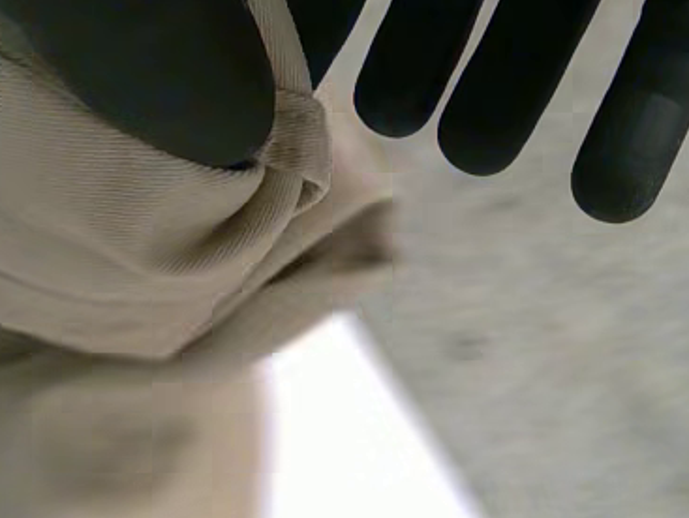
Point column 543, row 419 and point column 363, row 488 differ in depth, and the closer of them is point column 363, row 488.
In the real scene, point column 442, row 481 and point column 624, row 363 are separated by 170 millimetres, point to point.
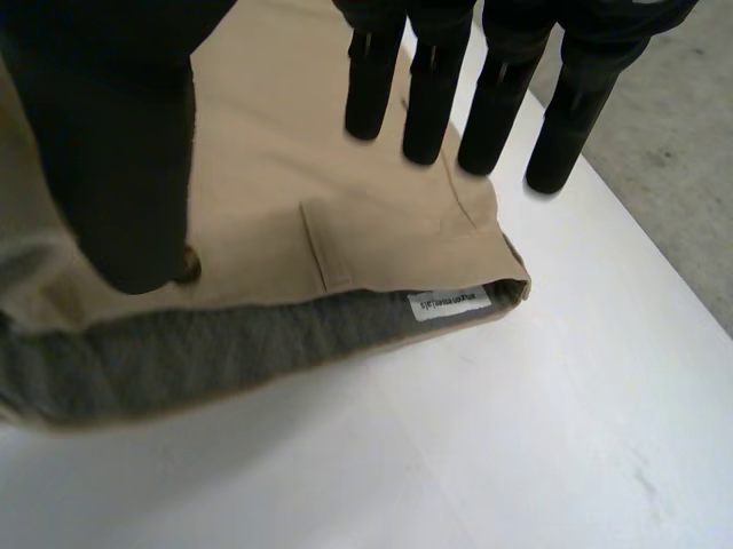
Point column 83, row 293 and the white label near column 448, row 303 differ in depth, and the closer of them is point column 83, row 293.
In the real scene, point column 83, row 293 and the white label near column 448, row 303 are separated by 195 millimetres, point to point.
